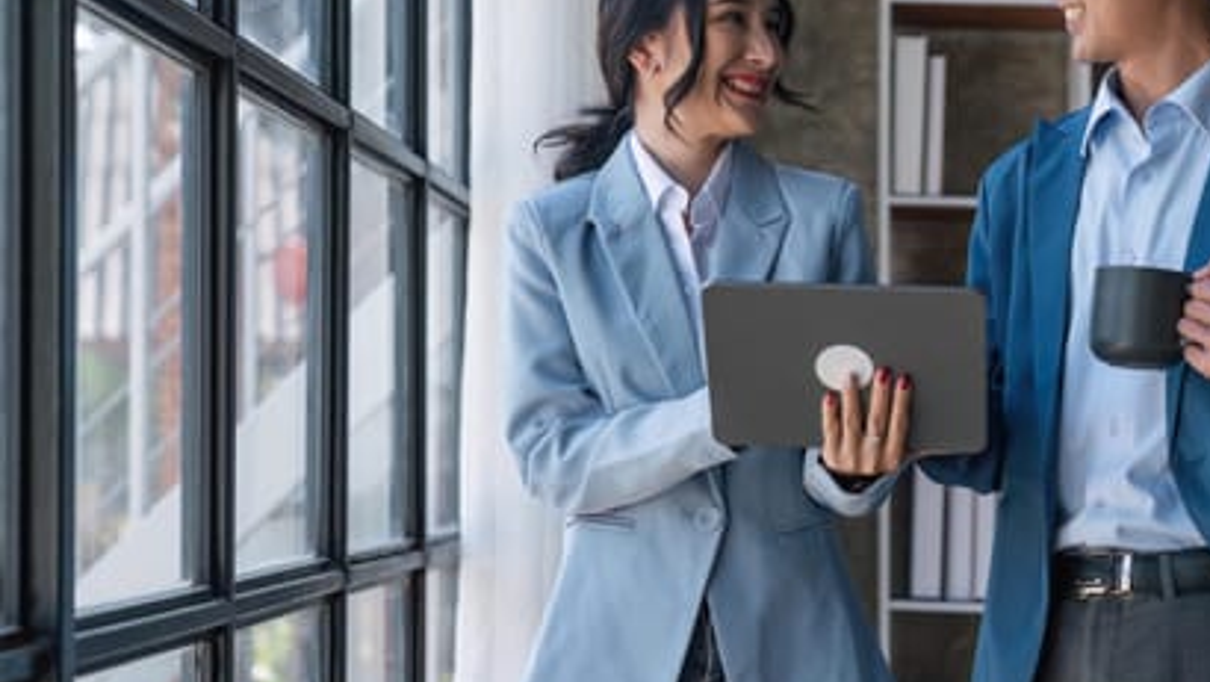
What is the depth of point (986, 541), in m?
4.656
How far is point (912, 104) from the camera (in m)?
4.691
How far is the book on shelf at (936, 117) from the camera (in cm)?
470.3
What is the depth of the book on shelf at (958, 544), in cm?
465.2
